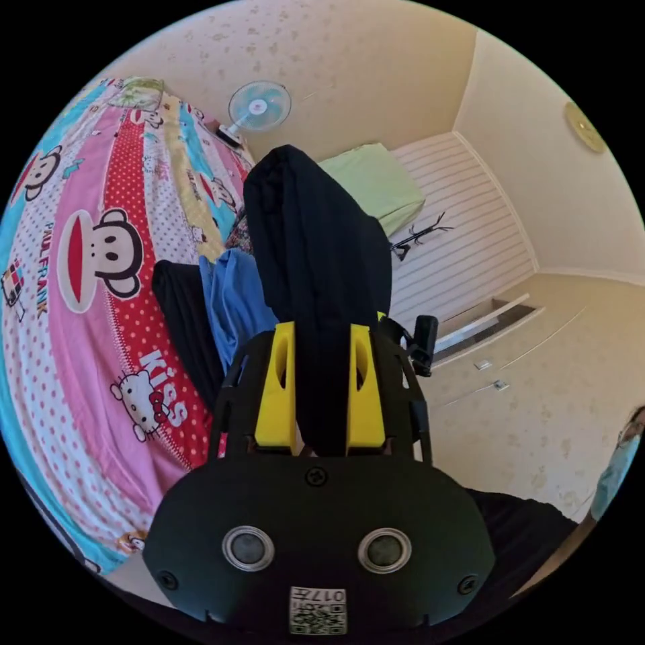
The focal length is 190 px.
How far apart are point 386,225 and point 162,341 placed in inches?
76.48

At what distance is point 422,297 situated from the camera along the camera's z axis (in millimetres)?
1964

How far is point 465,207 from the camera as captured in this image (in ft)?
5.127

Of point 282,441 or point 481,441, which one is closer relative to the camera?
point 282,441

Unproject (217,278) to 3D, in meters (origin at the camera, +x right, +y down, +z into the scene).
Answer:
(-0.191, -0.088, 0.293)

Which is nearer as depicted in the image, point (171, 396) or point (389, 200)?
point (171, 396)

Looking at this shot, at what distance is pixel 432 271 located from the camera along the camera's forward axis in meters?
1.863

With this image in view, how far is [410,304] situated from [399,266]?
1.437 ft

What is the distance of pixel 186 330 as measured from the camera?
9.80 inches

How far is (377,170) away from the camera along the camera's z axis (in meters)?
1.442

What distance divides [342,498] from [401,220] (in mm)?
2078

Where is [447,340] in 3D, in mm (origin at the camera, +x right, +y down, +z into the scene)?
(1047, 95, 1456)

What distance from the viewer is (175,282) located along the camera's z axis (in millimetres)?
248

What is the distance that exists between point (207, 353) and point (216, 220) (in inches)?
17.35

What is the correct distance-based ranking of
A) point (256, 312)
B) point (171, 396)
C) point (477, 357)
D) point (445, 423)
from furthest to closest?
point (477, 357) > point (445, 423) > point (256, 312) > point (171, 396)

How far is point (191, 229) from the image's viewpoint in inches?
14.26

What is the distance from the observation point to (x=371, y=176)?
57.65 inches

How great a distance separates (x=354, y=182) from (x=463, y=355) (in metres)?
1.830

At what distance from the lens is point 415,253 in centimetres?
184.7

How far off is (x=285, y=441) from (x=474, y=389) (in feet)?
4.065

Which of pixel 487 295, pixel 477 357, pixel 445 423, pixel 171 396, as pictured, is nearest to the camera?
pixel 171 396

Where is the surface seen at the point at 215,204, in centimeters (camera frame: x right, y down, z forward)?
(-36.1, -40.2, 47.3)
